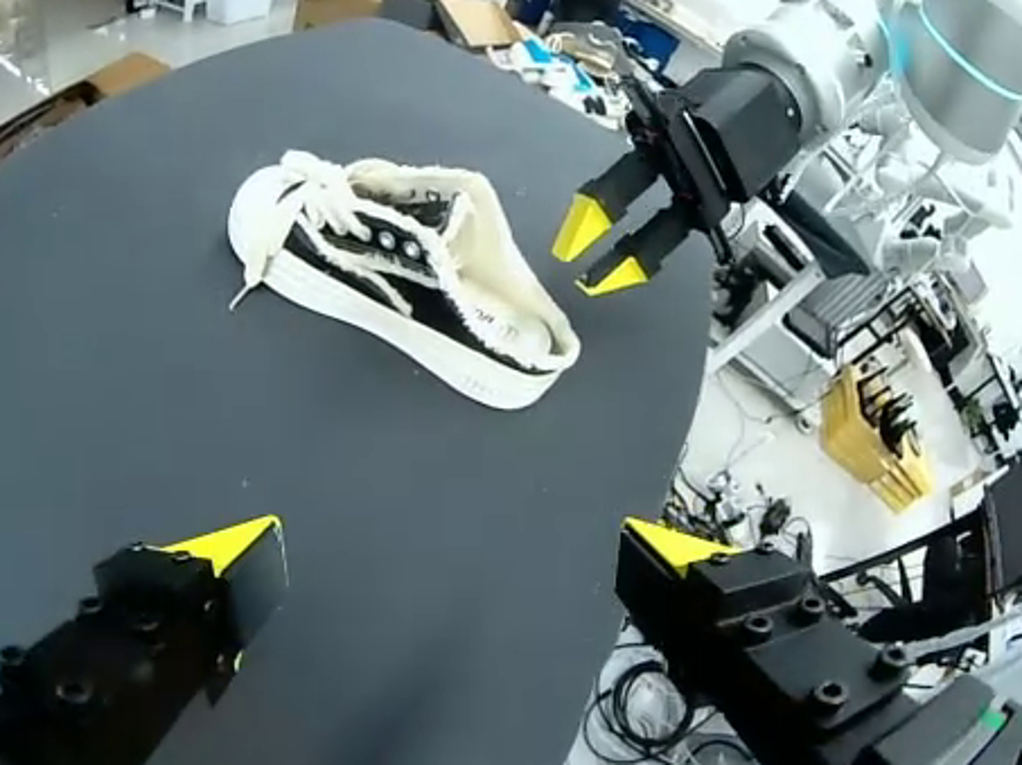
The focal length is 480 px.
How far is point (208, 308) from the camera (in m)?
0.288
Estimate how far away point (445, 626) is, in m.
0.230
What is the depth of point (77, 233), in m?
0.281
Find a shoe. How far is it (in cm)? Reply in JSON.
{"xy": [386, 247], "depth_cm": 26.0}
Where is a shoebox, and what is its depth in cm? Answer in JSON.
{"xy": [129, 71], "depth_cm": 106.2}
